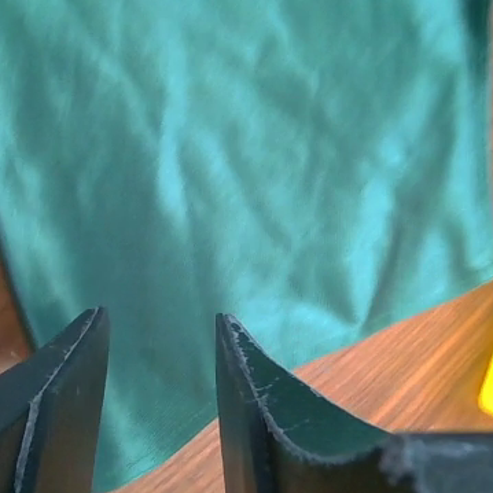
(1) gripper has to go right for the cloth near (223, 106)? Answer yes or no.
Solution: yes
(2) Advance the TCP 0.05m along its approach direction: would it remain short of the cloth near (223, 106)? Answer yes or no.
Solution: yes
